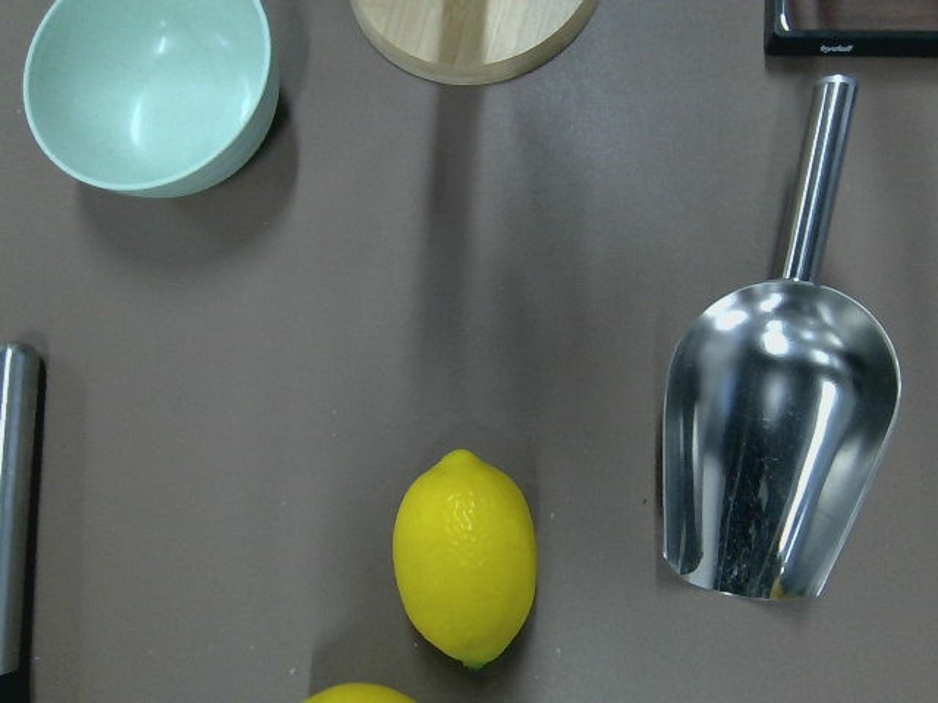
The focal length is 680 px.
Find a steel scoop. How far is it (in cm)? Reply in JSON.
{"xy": [777, 441], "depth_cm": 30.8}
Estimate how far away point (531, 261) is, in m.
0.361
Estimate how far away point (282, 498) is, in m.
0.358
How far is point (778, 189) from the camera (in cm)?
35.1
